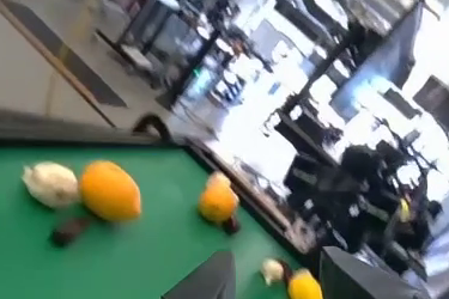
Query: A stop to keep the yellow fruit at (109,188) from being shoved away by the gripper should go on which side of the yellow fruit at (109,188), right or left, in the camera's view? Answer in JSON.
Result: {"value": "left"}
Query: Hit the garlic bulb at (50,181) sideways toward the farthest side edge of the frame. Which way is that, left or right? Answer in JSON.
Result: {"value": "right"}
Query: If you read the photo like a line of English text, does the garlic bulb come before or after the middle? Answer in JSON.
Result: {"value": "before"}
